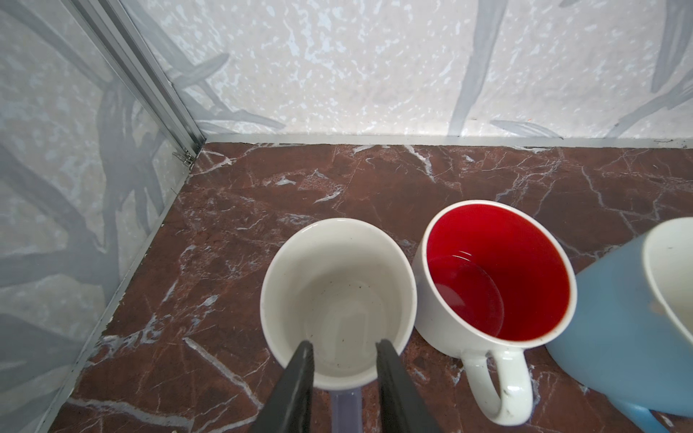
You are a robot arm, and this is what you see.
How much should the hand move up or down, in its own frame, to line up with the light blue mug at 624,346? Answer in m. 0.023 metres down
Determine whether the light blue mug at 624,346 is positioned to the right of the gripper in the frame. Yep
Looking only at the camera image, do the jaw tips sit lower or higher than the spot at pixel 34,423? Higher
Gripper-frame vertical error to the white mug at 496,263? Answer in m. 0.027 metres down
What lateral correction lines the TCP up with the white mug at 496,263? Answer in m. 0.118 metres to the right
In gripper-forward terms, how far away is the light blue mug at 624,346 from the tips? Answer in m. Approximately 0.019 metres
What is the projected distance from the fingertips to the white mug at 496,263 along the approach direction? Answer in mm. Approximately 89 millimetres
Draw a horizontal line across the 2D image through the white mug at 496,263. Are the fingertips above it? Nope
